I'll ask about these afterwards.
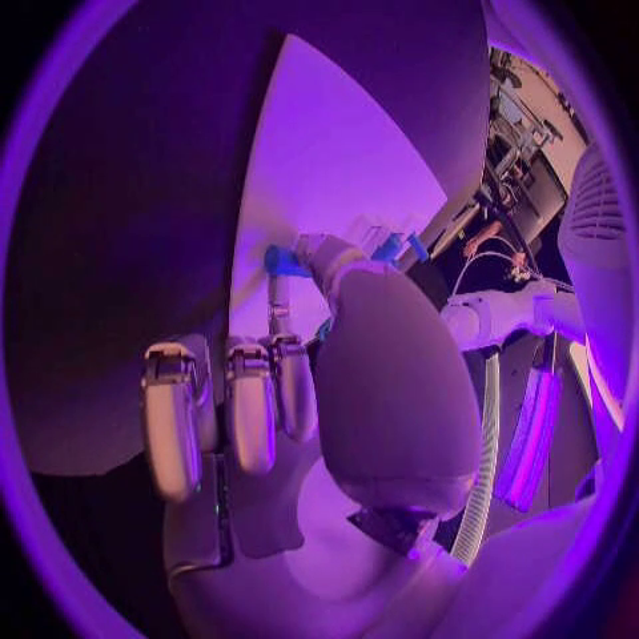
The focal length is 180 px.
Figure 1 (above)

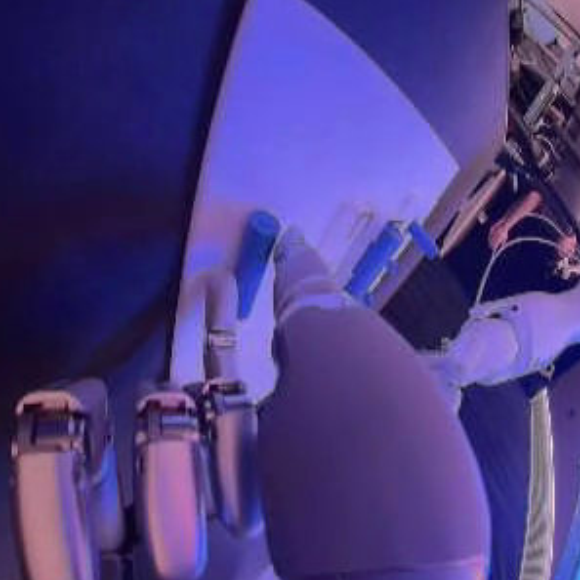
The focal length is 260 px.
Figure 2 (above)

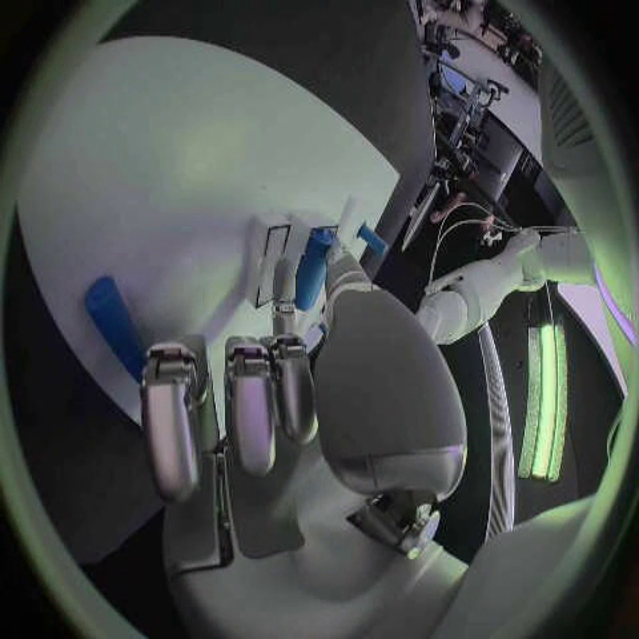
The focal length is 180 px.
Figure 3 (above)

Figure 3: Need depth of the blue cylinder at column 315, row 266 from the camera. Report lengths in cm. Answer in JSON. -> {"result_cm": 13.5}
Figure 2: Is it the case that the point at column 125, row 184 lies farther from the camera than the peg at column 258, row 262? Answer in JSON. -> {"result": false}
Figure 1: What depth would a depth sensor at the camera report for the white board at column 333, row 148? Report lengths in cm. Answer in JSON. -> {"result_cm": 8.2}
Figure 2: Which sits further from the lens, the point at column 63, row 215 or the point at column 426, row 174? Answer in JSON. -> {"result": "point at column 426, row 174"}
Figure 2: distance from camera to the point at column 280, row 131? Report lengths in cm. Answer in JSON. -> {"result_cm": 10.4}
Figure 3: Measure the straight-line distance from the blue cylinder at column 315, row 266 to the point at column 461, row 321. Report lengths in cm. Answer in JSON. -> {"result_cm": 32.3}
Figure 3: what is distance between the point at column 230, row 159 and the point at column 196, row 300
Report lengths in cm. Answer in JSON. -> {"result_cm": 6.7}
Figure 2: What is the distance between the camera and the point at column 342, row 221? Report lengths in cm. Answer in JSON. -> {"result_cm": 18.3}
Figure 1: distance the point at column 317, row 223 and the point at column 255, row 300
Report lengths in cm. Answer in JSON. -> {"result_cm": 7.2}
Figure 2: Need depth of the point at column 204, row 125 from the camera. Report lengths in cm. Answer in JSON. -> {"result_cm": 8.4}
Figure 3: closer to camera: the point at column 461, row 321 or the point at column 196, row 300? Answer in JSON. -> {"result": "point at column 196, row 300"}
